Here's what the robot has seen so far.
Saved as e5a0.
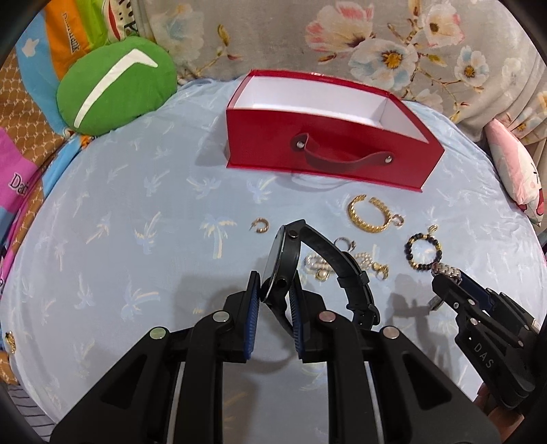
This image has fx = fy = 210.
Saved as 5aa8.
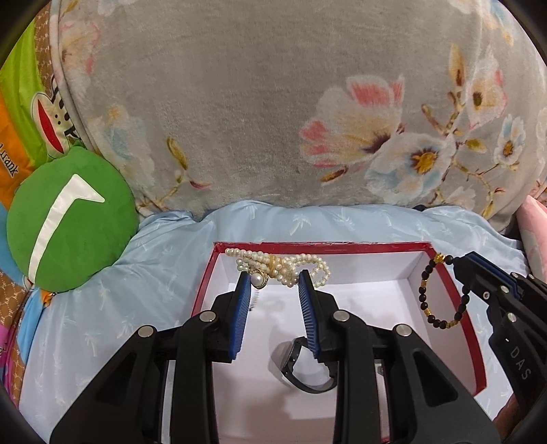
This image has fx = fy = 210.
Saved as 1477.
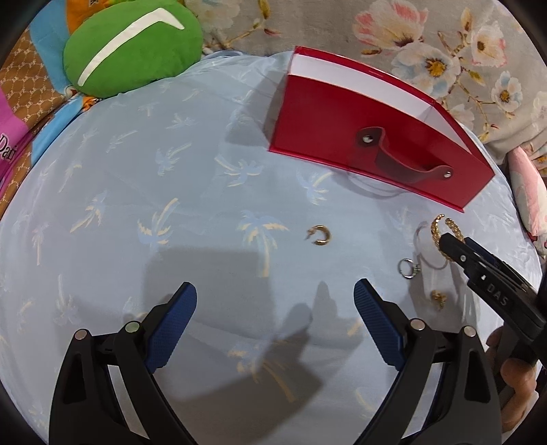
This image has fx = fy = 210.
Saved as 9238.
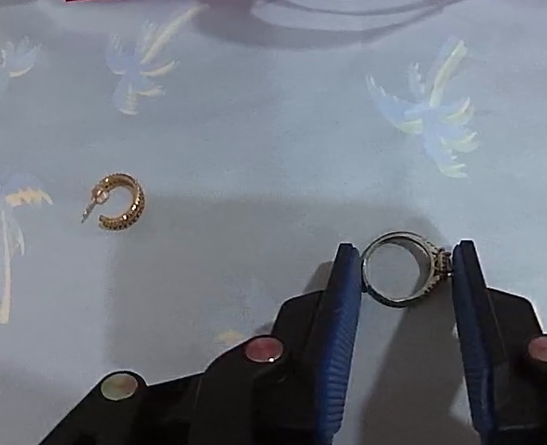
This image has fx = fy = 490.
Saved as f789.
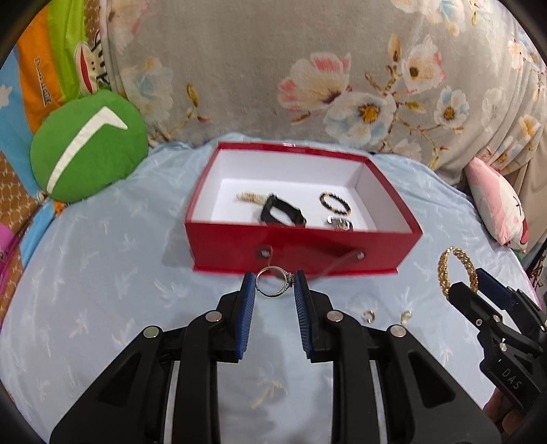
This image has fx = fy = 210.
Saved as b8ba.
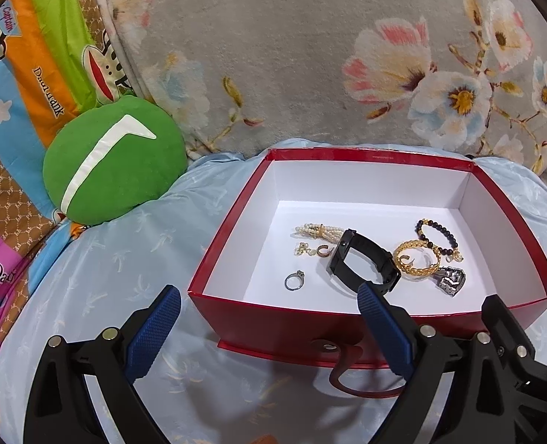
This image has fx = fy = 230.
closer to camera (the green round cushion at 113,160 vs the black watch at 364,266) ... the black watch
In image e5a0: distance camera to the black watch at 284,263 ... 100 millimetres
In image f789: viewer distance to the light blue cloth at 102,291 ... 221 millimetres
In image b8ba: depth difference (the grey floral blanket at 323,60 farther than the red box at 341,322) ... 205 millimetres
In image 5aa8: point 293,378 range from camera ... 185 millimetres
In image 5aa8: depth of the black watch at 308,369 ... 213 millimetres
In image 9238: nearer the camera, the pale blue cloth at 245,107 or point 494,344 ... point 494,344
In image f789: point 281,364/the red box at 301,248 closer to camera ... point 281,364
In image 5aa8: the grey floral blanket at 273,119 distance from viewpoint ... 298 millimetres
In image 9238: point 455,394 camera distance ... 116 millimetres
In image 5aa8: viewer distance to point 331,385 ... 189 millimetres
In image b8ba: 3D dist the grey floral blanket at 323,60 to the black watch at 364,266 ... 344 millimetres
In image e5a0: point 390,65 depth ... 415 millimetres
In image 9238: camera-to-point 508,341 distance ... 78 millimetres
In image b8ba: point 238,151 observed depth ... 509 millimetres
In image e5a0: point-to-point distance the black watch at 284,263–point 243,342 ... 44 millimetres
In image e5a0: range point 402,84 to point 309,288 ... 690 millimetres
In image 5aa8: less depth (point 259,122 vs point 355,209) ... point 259,122
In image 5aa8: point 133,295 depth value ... 285 millimetres
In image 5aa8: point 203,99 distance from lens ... 268 millimetres
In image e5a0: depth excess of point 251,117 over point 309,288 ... 35 millimetres
